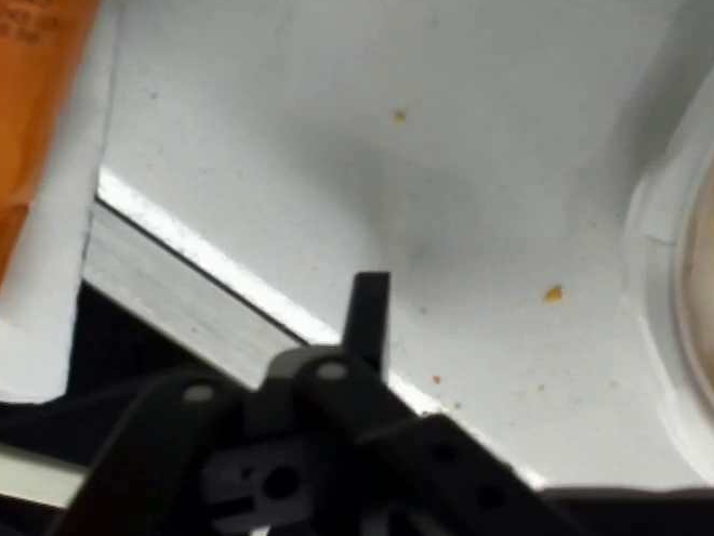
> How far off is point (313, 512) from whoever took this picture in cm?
12.1 cm
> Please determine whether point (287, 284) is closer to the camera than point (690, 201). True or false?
false
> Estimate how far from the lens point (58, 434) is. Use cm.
19.8 cm
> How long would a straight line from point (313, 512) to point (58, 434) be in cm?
10.1 cm
